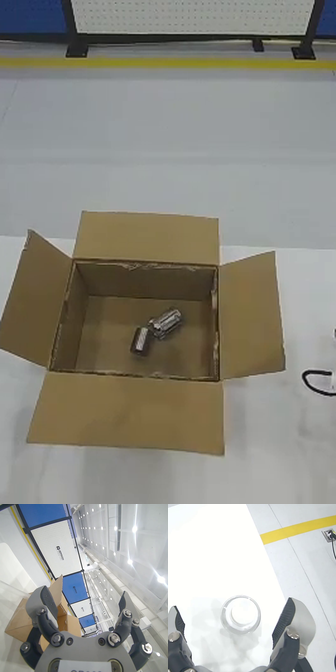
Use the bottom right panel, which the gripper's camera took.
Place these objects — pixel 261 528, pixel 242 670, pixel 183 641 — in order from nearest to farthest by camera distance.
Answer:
1. pixel 183 641
2. pixel 242 670
3. pixel 261 528

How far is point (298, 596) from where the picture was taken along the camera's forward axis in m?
0.854

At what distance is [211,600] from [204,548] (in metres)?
0.105

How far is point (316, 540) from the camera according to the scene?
101.3 centimetres

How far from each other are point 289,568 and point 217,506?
757 mm

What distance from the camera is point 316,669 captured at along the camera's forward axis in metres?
0.748

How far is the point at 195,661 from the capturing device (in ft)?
0.554

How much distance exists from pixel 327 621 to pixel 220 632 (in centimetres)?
87.5

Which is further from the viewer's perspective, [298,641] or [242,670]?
[242,670]

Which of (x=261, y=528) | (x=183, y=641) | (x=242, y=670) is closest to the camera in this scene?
(x=183, y=641)

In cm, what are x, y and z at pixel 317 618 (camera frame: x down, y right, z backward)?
(21.6, 45.1, -82.2)

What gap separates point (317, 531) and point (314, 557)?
27.3 centimetres

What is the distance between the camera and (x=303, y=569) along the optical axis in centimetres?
91.9

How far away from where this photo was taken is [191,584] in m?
0.196

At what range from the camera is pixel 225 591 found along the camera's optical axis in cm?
20.3

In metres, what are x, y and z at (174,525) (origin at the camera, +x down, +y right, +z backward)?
(-0.132, -0.162, -0.219)

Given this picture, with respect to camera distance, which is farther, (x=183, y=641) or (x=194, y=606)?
(x=194, y=606)

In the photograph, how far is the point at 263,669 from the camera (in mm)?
60

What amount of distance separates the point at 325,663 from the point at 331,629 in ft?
0.764

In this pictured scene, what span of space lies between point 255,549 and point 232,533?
5.9 cm

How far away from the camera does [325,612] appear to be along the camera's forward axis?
838mm

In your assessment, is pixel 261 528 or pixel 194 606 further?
pixel 261 528

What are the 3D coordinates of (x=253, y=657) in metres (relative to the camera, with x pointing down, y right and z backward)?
(0.119, 0.003, -0.184)
